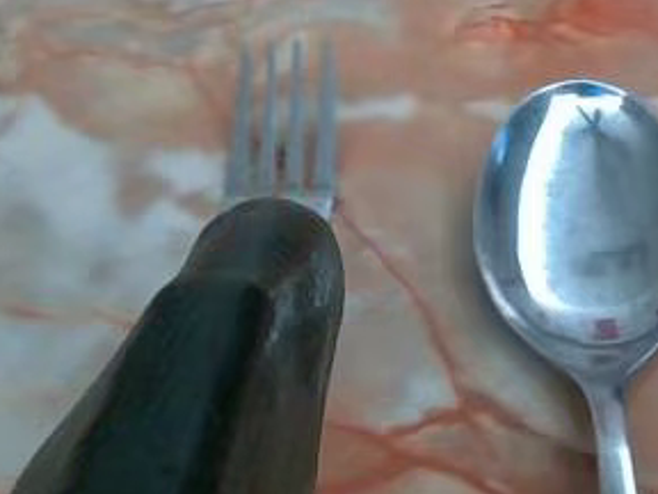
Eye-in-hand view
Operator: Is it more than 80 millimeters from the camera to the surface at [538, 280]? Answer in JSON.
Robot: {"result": true}
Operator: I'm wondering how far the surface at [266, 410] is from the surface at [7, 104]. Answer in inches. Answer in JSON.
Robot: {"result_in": 7.6}
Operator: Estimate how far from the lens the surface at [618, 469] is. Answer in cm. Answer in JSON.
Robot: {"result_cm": 14.1}
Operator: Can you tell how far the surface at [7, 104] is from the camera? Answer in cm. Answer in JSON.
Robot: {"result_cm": 24.2}
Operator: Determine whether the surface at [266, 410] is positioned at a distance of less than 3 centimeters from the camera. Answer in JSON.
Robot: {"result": false}
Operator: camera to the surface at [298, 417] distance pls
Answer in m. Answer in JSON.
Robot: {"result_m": 0.080}
